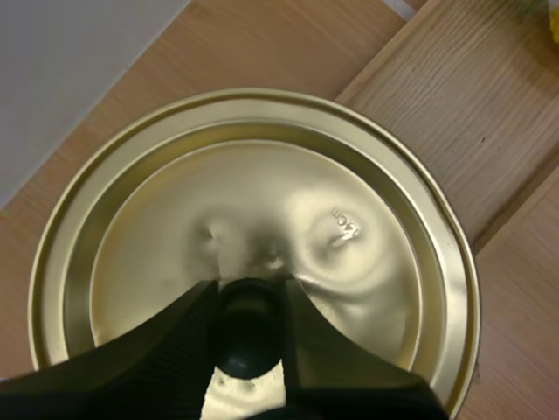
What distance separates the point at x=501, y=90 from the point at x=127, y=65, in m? approximately 0.300 m
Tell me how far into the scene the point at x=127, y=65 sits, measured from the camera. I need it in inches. approximately 10.9 in
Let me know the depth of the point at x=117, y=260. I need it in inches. approximately 5.7 in
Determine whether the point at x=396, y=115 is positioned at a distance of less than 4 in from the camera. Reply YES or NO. NO
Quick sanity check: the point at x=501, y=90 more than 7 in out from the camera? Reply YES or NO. YES
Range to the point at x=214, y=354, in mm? approximately 114 mm
